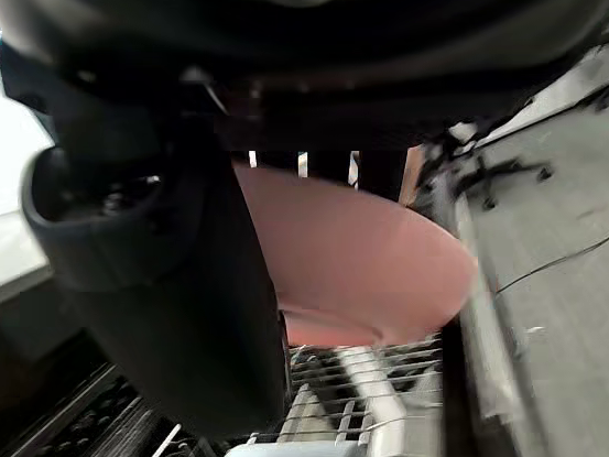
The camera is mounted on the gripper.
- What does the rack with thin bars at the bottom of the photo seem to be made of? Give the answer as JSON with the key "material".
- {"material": "metal wire, possibly coated"}
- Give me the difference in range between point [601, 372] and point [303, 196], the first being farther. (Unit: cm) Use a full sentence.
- How much farther point [601, 372] is than point [303, 196] from the camera: 54 cm.
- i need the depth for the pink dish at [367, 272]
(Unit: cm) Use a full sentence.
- The depth of the pink dish at [367, 272] is 10 cm.
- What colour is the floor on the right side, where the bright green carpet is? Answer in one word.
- Grey
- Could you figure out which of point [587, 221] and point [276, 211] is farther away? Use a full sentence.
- Given point [587, 221] and point [276, 211], the farther one from the lens is point [587, 221].
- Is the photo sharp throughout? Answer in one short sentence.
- No, much of it is blurred, as if the camera was moving.
